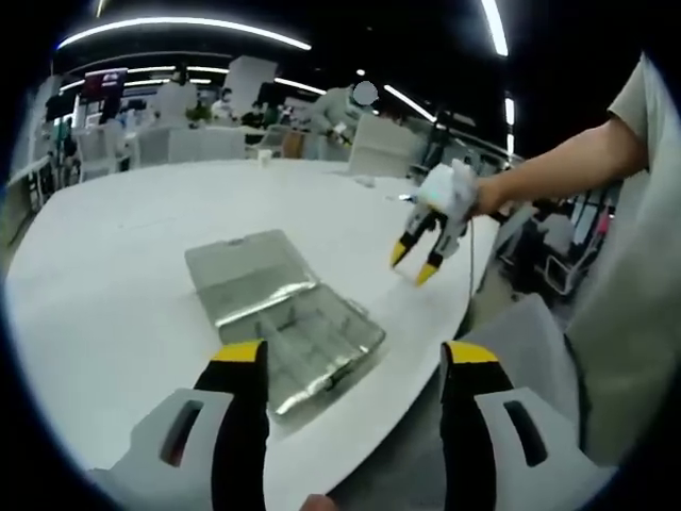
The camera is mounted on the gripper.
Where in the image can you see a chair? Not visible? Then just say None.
(x=521, y=341)
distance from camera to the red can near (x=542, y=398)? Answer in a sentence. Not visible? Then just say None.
None
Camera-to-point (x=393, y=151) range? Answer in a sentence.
Its depth is about 1.446 m.
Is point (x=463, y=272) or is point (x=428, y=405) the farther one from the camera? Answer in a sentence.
Point (x=463, y=272) is the farther one.
